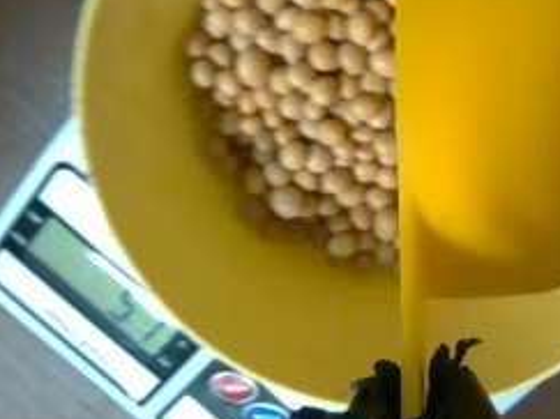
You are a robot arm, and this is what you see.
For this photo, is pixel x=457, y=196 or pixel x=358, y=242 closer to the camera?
Pixel x=457, y=196
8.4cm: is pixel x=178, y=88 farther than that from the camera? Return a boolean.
True
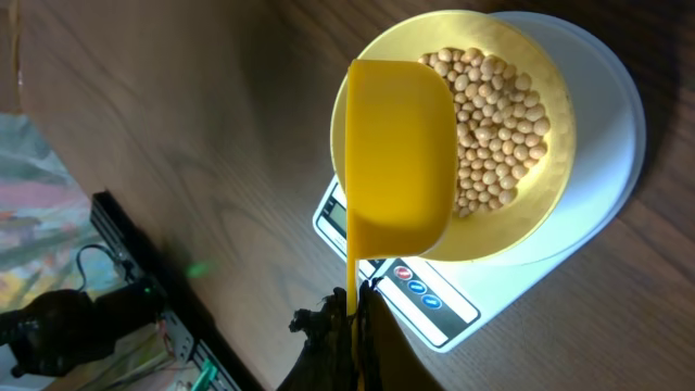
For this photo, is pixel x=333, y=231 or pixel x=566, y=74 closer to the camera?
Pixel x=566, y=74
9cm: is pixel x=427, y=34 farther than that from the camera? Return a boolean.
True
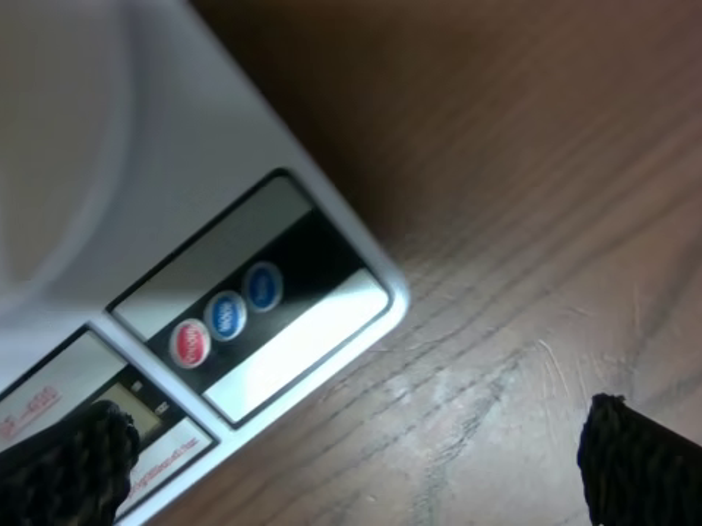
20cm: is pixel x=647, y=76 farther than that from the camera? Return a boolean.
False
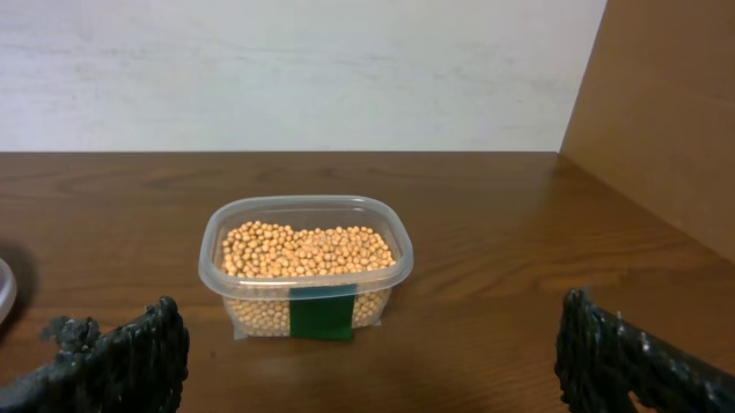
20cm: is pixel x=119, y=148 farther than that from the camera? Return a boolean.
True
